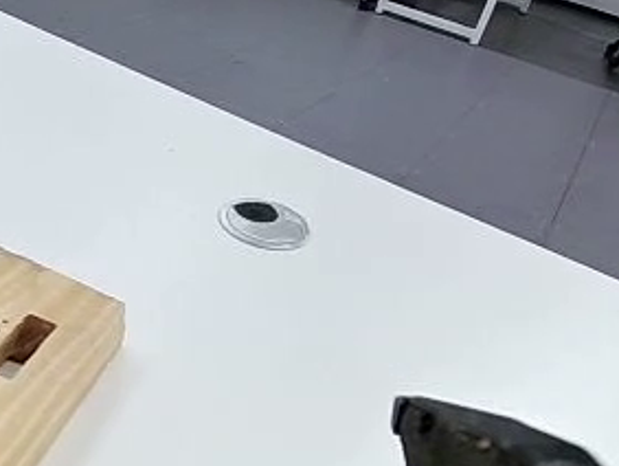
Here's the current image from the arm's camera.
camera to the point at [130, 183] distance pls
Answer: 38.1 cm
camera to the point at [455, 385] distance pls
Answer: 30.1 cm
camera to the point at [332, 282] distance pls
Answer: 34.5 cm
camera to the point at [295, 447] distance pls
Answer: 24.5 cm
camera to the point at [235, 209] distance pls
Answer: 38.0 cm
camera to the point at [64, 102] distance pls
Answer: 44.2 cm
